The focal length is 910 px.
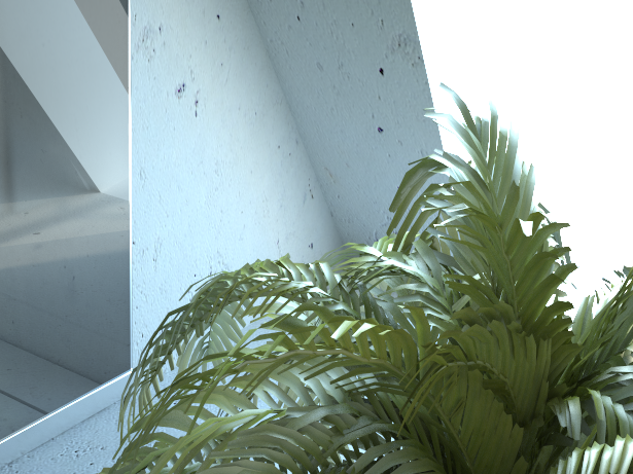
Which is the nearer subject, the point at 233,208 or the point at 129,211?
the point at 129,211

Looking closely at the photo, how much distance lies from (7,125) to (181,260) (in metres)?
0.63

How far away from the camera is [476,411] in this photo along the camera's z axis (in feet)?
2.96

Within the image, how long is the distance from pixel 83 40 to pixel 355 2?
58cm

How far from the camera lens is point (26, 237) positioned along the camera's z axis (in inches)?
65.8

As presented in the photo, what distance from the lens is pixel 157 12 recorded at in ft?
6.04

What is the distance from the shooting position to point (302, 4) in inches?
79.1

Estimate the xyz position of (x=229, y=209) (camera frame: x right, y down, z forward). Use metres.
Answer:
(-0.21, -0.07, 2.23)

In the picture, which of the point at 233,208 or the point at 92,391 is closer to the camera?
the point at 92,391

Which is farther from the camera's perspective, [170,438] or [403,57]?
[403,57]

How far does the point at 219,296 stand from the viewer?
101 cm

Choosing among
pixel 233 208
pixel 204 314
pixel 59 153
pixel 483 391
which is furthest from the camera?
pixel 233 208

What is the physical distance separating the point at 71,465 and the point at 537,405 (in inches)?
45.5

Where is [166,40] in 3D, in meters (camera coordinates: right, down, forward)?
(-0.31, -0.40, 1.88)

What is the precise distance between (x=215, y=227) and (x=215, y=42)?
440mm

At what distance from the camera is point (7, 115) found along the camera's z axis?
1569mm

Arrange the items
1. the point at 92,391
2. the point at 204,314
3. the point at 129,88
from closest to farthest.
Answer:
the point at 204,314
the point at 129,88
the point at 92,391

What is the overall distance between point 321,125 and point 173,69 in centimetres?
53

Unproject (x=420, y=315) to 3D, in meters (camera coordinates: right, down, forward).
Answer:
(0.09, 0.07, 0.79)

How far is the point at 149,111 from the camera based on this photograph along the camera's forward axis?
1.89 m

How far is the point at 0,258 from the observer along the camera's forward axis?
1630 mm

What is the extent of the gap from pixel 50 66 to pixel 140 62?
240 mm

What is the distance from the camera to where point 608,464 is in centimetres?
76
